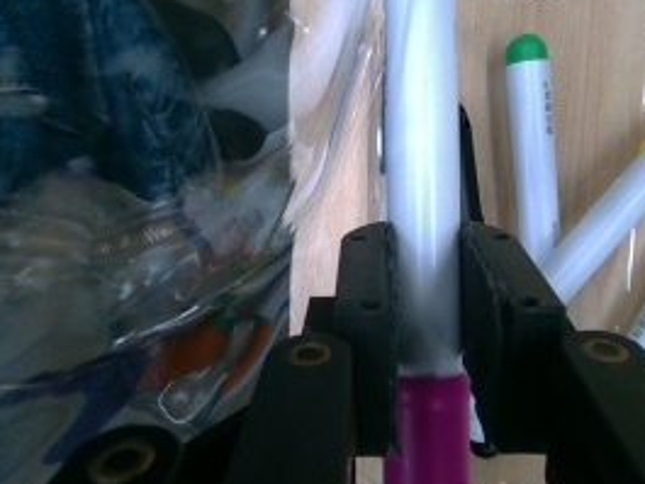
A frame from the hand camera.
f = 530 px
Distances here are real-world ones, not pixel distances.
The straight-line distance between the spot at pixel column 86, row 368 and the spot at pixel column 161, row 327 is 33 mm.
The spot at pixel column 86, row 368 sits 230 mm from the camera.
In camera coordinates, the spot at pixel column 502, row 263 has a depth of 86 mm.
The scene depth at the spot at pixel column 626, row 8 is 174 mm.
Between the spot at pixel column 595, row 285 and the spot at pixel column 161, row 327, the one that lies farther from the camera is the spot at pixel column 161, row 327.
As the crow flies, the spot at pixel column 609, row 271 to the spot at pixel column 264, row 54 is 158 mm.
